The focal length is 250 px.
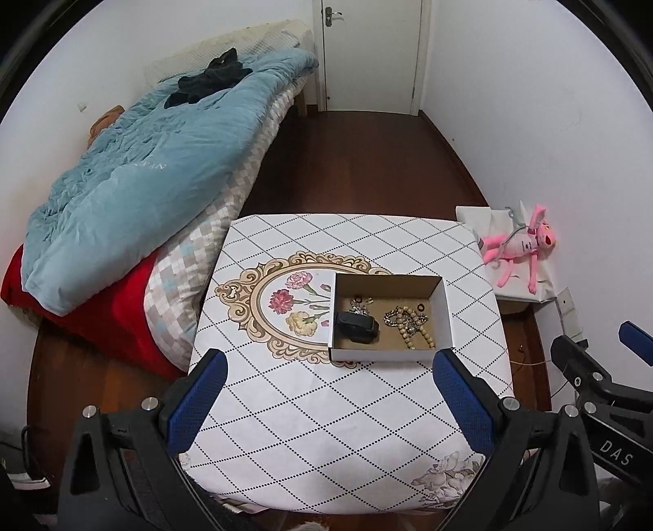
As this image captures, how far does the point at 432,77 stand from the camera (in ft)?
4.70

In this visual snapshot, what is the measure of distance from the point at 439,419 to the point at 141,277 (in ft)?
1.96

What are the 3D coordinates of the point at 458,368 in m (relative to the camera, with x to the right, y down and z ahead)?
(0.054, 0.037, 0.088)

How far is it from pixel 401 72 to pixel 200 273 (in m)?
2.23

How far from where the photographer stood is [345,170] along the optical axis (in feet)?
4.51

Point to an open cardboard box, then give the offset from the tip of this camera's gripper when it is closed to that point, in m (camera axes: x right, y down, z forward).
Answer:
(446, 315), offset (0.178, 0.022, 0.216)

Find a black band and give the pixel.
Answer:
[356, 327]

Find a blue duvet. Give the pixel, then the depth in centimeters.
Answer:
[143, 172], 39.9 centimeters

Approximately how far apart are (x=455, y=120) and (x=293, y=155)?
3.727 feet

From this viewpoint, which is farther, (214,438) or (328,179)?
(328,179)

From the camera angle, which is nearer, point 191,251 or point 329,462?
point 329,462

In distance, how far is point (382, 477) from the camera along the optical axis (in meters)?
0.27

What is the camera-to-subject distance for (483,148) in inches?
40.92

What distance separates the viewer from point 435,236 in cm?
51.0

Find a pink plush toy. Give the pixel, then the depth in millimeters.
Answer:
(518, 249), 725 millimeters

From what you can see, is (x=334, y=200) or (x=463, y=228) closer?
(x=463, y=228)

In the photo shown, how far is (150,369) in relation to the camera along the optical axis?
538mm

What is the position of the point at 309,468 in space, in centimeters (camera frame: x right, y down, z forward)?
(-2.8, 27.6, 28.5)

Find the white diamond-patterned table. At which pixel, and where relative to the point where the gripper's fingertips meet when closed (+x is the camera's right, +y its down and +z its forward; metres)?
(327,429), offset (-0.002, 0.188, 0.188)

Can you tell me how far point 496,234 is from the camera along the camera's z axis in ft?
2.73

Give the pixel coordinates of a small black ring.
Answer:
(420,306)

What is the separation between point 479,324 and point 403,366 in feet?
0.56

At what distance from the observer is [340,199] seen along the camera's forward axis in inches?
48.69
